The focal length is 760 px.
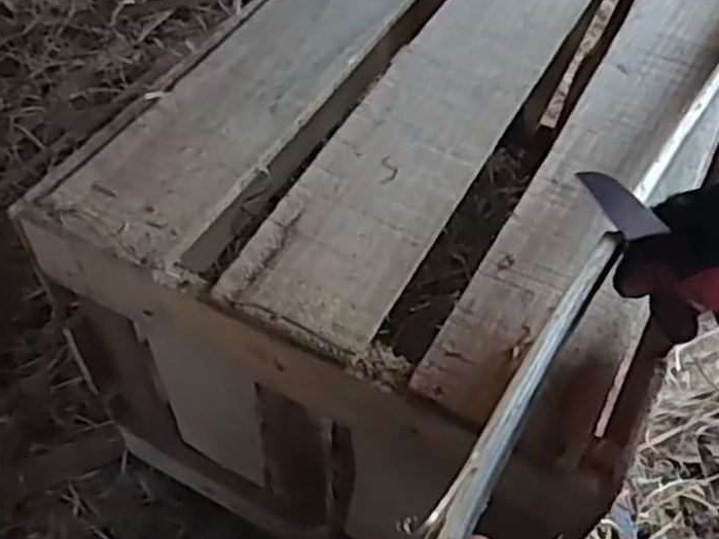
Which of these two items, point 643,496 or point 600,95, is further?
point 643,496

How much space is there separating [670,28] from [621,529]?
0.502 meters

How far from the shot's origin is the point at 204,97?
20.46 inches

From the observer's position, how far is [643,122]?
1.728ft

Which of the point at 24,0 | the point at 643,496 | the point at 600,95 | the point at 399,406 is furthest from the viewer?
the point at 24,0

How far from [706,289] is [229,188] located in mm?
270

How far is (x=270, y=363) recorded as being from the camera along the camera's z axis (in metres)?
0.430

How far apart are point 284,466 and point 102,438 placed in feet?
1.146

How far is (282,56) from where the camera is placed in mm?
552

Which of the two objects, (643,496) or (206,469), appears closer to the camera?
(206,469)

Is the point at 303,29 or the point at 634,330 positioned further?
the point at 303,29

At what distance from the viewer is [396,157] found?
49.1 centimetres

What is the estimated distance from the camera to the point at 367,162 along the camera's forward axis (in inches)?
19.19

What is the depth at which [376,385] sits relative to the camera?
396 millimetres

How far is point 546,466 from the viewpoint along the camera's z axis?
0.365m

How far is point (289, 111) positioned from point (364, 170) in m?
0.072

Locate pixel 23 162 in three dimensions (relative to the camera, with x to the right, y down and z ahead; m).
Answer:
(-0.426, -0.134, 0.975)

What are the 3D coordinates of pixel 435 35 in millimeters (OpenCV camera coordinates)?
(55, -168, 568)

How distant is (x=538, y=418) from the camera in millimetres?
375

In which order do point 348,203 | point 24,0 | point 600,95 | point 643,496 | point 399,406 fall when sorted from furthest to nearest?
point 24,0 → point 643,496 → point 600,95 → point 348,203 → point 399,406

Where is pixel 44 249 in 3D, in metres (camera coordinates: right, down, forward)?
(-0.193, -0.011, 0.467)

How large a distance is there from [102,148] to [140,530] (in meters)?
0.419

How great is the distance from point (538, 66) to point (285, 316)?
281mm
